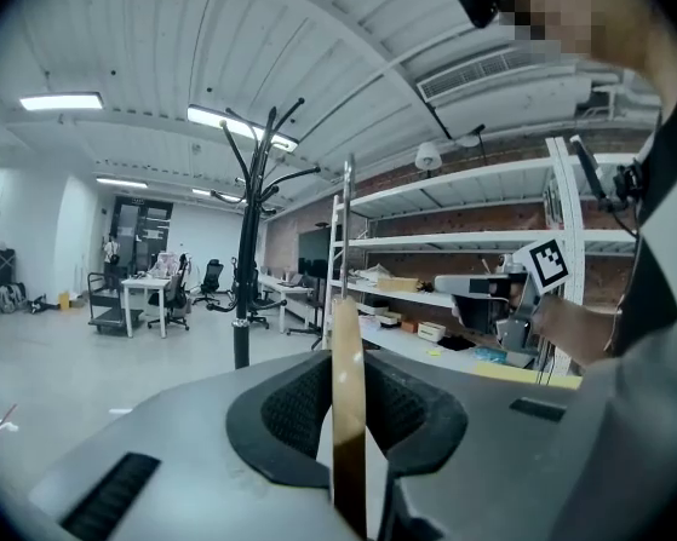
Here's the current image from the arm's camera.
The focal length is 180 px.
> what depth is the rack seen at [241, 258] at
0.51 meters
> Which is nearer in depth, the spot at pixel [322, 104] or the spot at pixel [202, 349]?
the spot at pixel [322, 104]
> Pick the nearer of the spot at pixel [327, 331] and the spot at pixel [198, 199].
the spot at pixel [327, 331]
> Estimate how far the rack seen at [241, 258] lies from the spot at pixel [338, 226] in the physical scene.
1.73 meters
